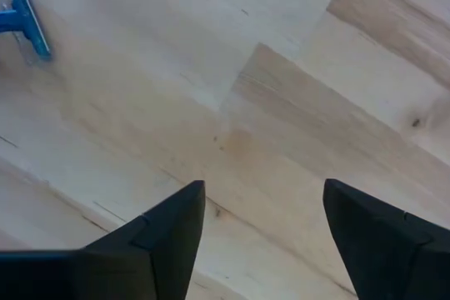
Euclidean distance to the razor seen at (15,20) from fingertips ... 154 millimeters.
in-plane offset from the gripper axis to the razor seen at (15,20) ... 126 millimeters left; 69 millimeters up.
